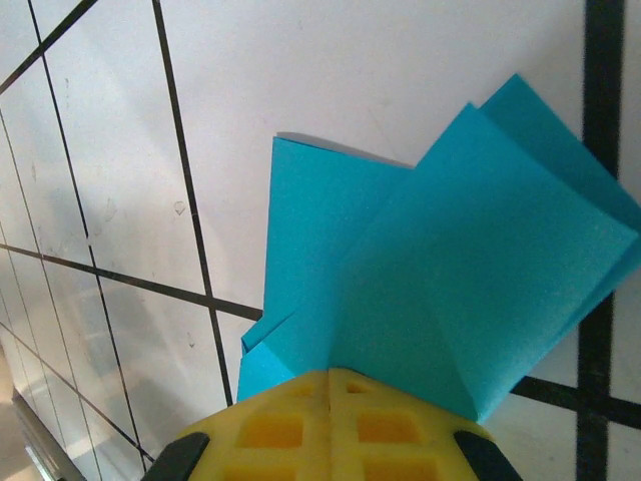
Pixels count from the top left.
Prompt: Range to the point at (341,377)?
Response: 8.4 centimeters.

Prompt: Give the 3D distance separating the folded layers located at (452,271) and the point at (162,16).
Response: 10.1 centimeters.

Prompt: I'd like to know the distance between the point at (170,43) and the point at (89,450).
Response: 31.6 centimeters.

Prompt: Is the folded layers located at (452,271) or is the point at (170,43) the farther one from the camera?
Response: The point at (170,43).

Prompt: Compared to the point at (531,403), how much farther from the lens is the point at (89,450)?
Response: 23.4 centimeters.

